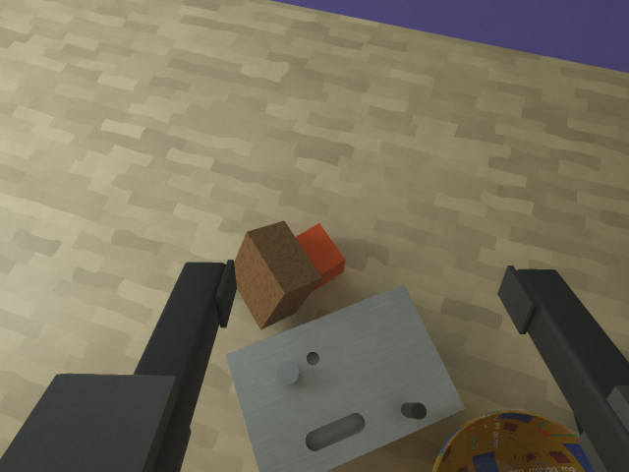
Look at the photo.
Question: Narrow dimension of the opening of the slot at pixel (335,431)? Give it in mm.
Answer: 16

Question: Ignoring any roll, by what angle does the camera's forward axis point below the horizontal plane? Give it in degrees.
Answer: 67

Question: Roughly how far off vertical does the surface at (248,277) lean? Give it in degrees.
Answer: 28

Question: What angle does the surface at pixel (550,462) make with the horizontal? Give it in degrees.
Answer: 54

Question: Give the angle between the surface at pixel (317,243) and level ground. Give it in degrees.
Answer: 0

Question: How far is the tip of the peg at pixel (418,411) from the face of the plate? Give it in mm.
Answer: 45

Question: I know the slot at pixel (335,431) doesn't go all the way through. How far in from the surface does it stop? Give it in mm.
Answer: 24

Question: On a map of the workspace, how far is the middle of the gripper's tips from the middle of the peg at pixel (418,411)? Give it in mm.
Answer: 71

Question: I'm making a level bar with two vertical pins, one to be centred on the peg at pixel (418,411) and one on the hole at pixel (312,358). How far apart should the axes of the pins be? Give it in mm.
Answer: 95

